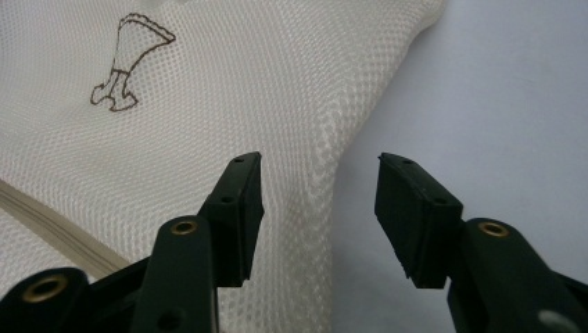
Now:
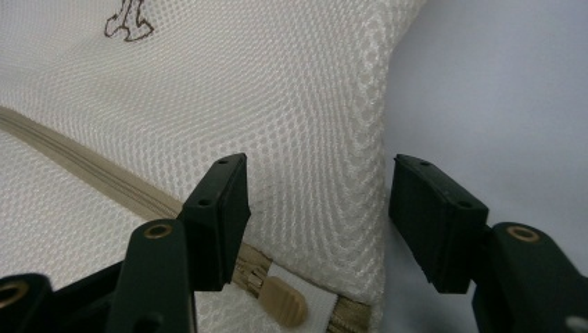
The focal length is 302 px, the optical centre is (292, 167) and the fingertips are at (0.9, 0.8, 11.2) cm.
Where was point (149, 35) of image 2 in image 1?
[133, 106]
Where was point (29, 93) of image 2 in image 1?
[11, 159]
